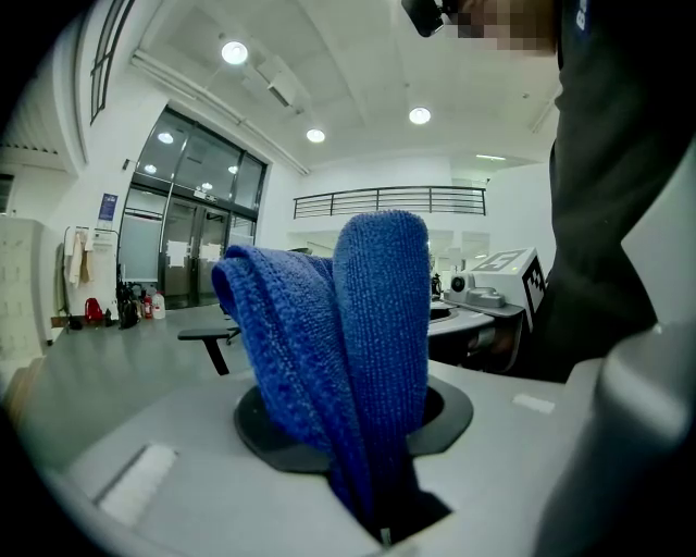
Q: What's the straight distance from the point at column 387, row 131 over to the point at column 337, row 148? [centimetres] Number only.
A: 166
Q: Say the depth of the point at column 375, row 127. [centimetres] Number only.
A: 374
Q: Are the camera and the point at column 300, row 186 more than 800 cm apart?
A: no
Q: Tell me the distance from the camera to the point at column 387, row 131. [centimetres] Number only.
A: 377
Q: Taking 170 cm as the threshold, is the point at column 451, row 235 beyond it from the camera?
A: yes
Q: What's the depth of the point at column 211, row 249 in this frame? [centimetres] Number only.
A: 327
